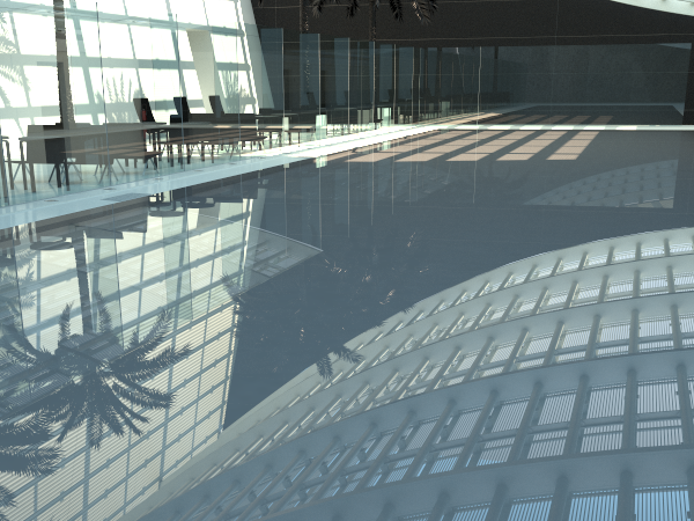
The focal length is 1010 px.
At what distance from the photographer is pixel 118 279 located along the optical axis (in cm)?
861

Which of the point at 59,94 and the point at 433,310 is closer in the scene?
the point at 433,310

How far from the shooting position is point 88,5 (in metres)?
15.7

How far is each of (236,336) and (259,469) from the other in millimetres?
2441

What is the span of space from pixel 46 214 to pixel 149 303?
19.5 feet

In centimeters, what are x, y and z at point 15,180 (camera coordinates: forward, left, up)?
(1380, 442, 105)

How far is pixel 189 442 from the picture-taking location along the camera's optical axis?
14.9ft

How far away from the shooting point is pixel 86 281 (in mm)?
8512

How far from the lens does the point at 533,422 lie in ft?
15.9

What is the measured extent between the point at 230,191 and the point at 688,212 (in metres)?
6.68

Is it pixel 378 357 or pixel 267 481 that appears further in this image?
pixel 378 357

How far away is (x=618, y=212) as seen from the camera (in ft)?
42.9

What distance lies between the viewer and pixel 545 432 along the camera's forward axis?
4691 millimetres

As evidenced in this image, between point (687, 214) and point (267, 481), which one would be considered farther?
point (687, 214)

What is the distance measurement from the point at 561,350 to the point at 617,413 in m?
1.27

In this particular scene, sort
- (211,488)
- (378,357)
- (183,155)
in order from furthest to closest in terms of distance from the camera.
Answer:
(183,155) → (378,357) → (211,488)

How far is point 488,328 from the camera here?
6807 mm

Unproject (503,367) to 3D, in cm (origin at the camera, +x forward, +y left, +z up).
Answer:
(582, -90, -61)

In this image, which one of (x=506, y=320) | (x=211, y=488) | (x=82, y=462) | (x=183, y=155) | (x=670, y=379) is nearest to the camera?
(x=211, y=488)

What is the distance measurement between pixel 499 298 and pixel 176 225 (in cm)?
534

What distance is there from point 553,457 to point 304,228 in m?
7.59

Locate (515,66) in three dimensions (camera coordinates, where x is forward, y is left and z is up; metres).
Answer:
(37.91, -5.92, 6.65)

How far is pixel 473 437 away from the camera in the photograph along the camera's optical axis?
4.62 m
